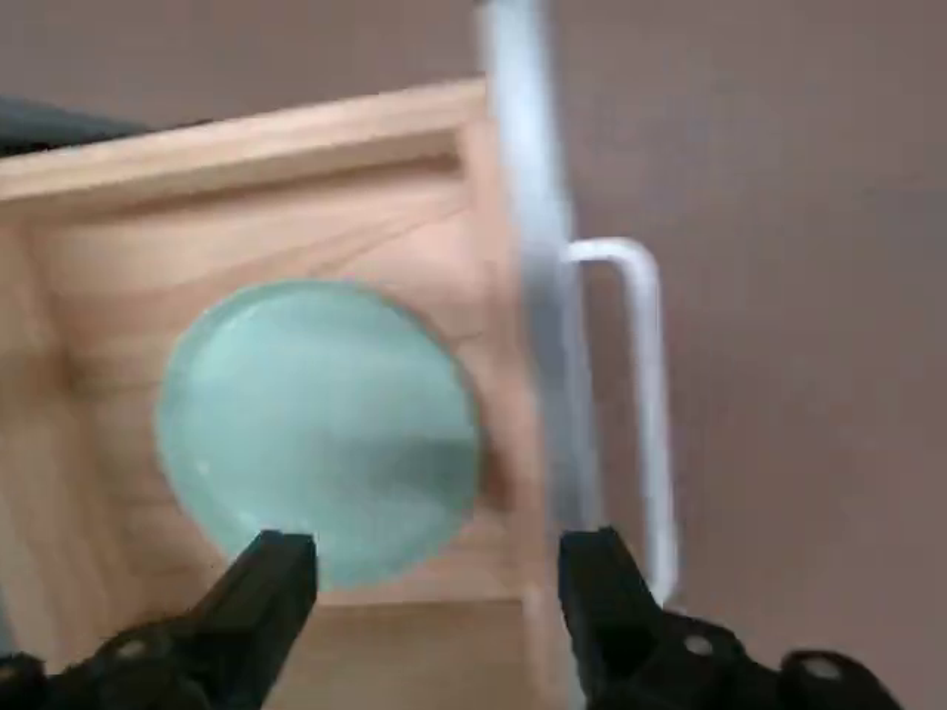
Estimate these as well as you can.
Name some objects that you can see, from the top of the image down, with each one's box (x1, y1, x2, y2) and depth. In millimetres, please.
1. wooden drawer: [0, 81, 561, 709], 319 mm
2. light green plate: [155, 281, 481, 587], 322 mm

